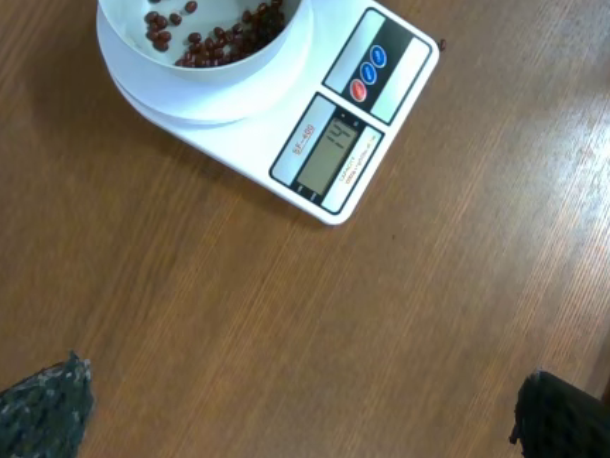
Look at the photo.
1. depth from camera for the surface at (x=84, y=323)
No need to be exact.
0.32 meters
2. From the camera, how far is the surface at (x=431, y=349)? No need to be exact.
0.32 meters
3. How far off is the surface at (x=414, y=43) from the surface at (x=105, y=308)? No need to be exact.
0.29 meters
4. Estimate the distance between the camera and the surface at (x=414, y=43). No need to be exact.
0.32 meters
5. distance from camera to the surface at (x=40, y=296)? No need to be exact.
0.32 meters
